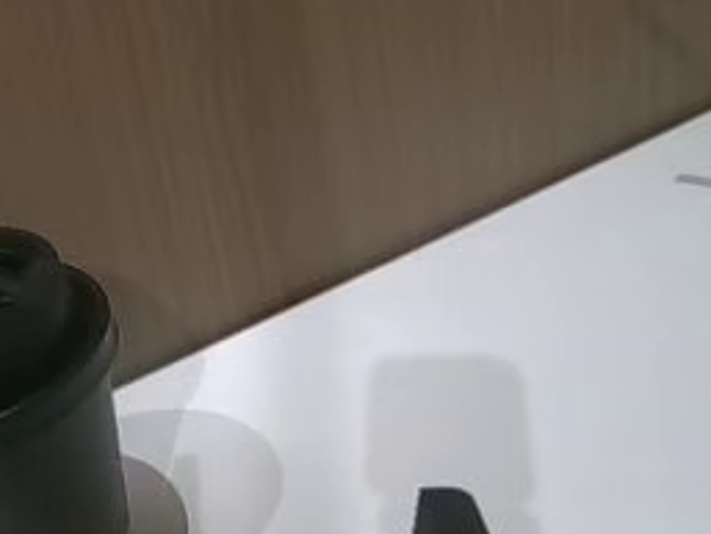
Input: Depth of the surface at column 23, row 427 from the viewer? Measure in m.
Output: about 0.253m
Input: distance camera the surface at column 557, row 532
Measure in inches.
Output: about 13.1in
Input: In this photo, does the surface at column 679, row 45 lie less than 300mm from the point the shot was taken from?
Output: no
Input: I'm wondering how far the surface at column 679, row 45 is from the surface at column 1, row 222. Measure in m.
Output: about 0.335m
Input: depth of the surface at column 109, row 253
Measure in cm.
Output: about 39.9cm
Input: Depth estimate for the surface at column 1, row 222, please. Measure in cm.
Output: about 36.8cm
